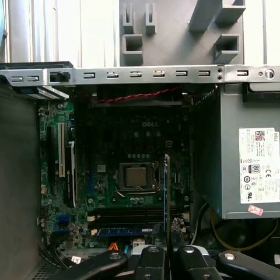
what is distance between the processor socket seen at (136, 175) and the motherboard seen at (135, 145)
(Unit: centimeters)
4.8

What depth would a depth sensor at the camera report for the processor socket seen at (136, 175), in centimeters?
37.2

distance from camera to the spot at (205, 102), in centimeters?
29.6

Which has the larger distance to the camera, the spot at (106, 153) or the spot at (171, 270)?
spot at (106, 153)

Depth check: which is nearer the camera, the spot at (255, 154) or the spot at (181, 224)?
spot at (255, 154)

